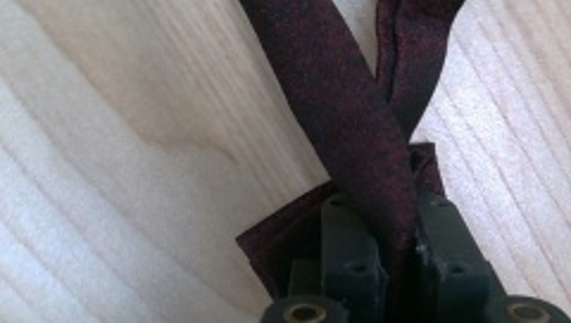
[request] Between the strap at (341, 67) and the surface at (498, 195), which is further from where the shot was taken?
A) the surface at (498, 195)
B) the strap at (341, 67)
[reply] A
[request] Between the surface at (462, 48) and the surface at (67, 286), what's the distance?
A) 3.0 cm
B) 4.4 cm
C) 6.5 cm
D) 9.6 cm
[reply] D
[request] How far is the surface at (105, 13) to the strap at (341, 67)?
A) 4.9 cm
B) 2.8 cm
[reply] A
